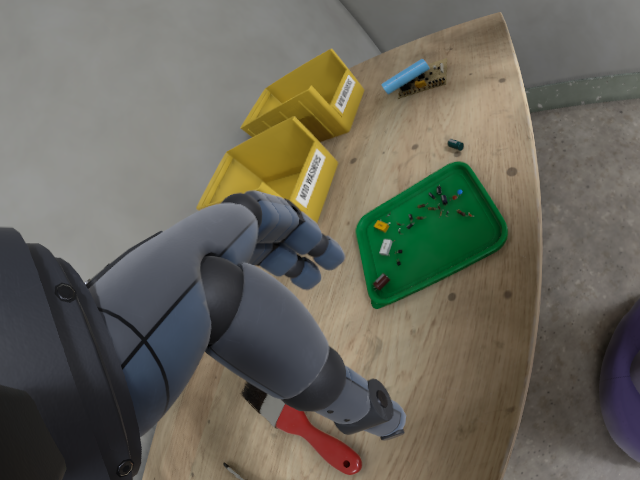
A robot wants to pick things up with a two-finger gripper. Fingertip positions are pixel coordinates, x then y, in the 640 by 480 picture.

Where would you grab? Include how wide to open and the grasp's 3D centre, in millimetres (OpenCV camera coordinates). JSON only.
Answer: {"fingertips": [[450, 155], [462, 138]], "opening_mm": 33, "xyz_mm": [187, -127, 384]}

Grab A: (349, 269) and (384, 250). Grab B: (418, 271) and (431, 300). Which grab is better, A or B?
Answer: B

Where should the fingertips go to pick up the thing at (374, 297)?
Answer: [[474, 202], [496, 190]]

